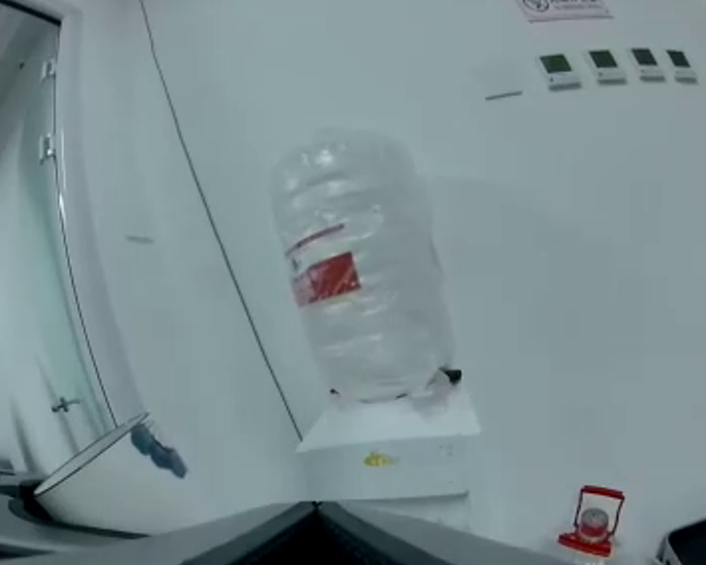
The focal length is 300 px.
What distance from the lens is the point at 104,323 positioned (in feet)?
1.91

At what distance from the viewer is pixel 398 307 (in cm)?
43.2

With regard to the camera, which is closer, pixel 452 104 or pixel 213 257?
pixel 452 104

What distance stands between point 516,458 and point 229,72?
124.0 centimetres

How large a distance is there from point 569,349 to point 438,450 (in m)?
0.42

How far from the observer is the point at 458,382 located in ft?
1.91

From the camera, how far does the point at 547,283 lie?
23.38 inches

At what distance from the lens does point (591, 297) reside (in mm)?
569

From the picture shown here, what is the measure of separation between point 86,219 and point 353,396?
0.78 metres

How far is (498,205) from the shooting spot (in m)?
0.62

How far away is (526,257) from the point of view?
1.990 ft

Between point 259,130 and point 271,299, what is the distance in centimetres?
43.3

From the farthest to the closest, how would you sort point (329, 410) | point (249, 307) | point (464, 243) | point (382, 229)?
point (249, 307), point (464, 243), point (329, 410), point (382, 229)

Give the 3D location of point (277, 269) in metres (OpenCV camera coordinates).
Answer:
(-0.182, -0.034, 0.719)

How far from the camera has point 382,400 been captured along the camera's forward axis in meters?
0.48

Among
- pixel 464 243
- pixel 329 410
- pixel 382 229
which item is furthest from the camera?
pixel 464 243

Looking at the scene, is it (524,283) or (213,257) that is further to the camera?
(213,257)

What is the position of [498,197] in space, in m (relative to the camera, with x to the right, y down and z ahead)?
(0.307, -0.186, 0.622)

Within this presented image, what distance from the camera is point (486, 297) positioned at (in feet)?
2.05

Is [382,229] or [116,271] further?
[116,271]

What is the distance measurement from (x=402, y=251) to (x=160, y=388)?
691mm

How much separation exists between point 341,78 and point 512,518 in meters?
1.17

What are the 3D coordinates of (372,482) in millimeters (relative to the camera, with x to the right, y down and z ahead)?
(36, 304, 397)
